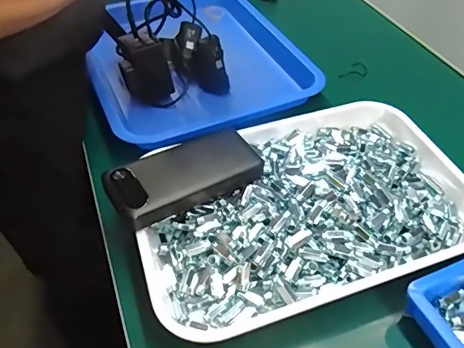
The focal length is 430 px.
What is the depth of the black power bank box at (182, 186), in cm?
45.3
